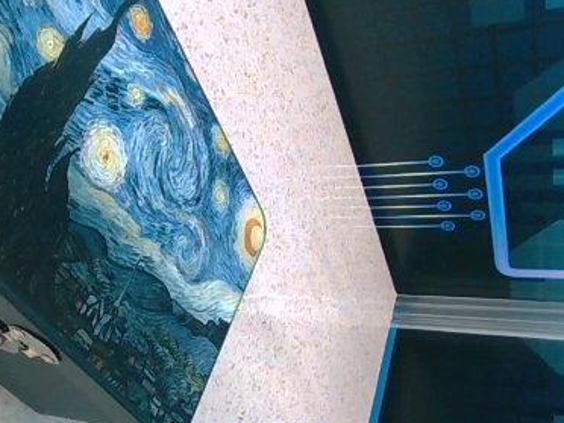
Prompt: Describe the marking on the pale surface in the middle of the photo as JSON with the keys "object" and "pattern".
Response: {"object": "pale surface", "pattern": "speckled"}

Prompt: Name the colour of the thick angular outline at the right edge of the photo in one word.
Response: Blue

Prompt: Ranking pixel [300, 397] and pixel [560, 299] by distance from the camera, which comes out farther?
Response: The farther one is pixel [560, 299].

Prompt: Distance of pixel [355, 267] relative to pixel [313, 367] in centimeters? A rough figure will do.
Response: 16cm

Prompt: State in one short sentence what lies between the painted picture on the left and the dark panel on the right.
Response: A pale surface lies between the painted picture and the dark panel.

Prompt: Kindly provide the distance between pixel [296, 9] and the swirling night-sky lid at [76, 169]. In centimeters, please. A rough figure will do.
Response: Looks like 40cm.

Prompt: What depth would a depth sensor at the camera report for the swirling night-sky lid at [76, 169] in centimeters? A rough figure will do.
Response: The camera is 19cm from the swirling night-sky lid at [76, 169].

